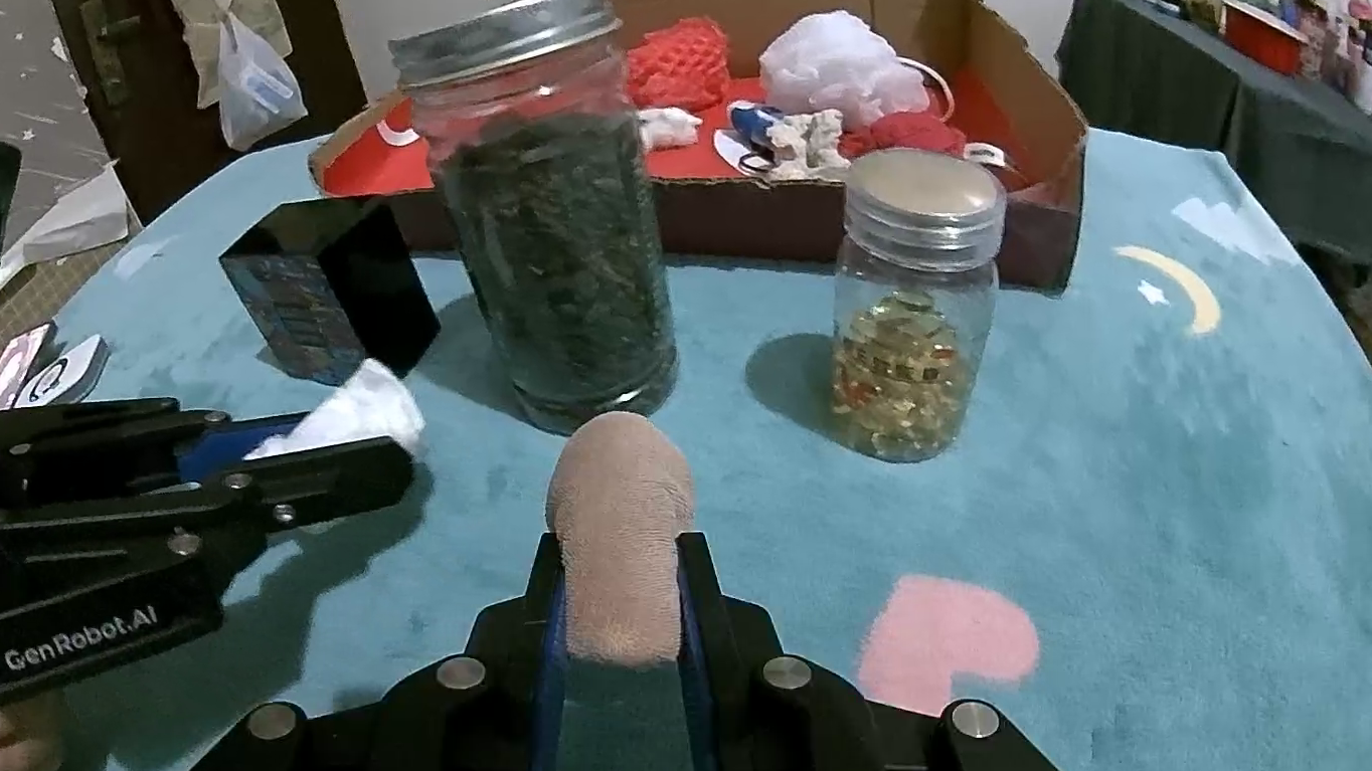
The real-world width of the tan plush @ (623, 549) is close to 22 mm.
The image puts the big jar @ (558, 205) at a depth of 143 mm.
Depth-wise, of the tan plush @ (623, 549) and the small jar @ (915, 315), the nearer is the tan plush.
